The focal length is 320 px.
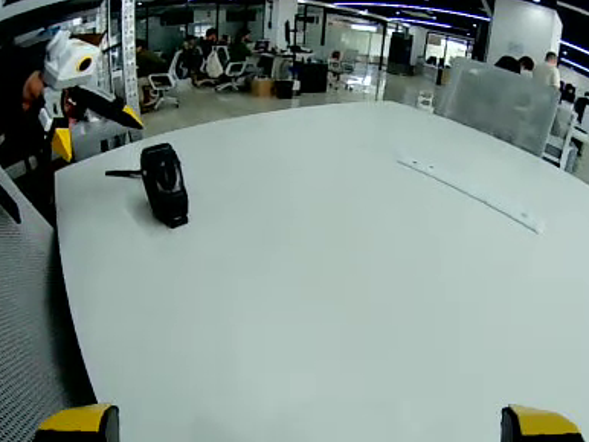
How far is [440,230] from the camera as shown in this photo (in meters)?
0.406

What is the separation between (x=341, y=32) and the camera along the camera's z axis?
17.725ft

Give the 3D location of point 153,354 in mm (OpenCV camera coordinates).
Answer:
(-116, 106, 229)

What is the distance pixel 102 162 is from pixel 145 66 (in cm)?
424.8

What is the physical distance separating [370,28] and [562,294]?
648.3 cm

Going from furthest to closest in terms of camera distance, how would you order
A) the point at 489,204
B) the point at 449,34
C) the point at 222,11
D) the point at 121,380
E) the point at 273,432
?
the point at 222,11 → the point at 449,34 → the point at 489,204 → the point at 121,380 → the point at 273,432

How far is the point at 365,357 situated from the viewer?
239 mm

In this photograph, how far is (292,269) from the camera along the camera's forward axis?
328 mm

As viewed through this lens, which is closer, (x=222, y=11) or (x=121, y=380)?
(x=121, y=380)

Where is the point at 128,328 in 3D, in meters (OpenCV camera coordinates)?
(-0.148, 0.091, 0.249)

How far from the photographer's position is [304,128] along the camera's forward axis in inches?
30.33

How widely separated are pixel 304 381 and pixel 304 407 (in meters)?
0.022

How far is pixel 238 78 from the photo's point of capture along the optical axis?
4.710 metres

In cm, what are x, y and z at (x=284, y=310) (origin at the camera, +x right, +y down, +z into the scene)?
(-0.9, 7.9, 28.0)

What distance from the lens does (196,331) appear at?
253 millimetres

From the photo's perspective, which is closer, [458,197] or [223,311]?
[223,311]

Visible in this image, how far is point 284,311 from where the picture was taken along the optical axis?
27.8 centimetres

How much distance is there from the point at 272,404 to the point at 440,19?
22.911 ft

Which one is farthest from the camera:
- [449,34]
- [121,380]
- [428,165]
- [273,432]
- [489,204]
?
[449,34]

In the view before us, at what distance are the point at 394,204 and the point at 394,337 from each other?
0.245m

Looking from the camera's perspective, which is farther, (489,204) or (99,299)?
(489,204)

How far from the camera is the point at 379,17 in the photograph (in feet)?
17.104

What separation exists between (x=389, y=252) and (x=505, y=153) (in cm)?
72.7
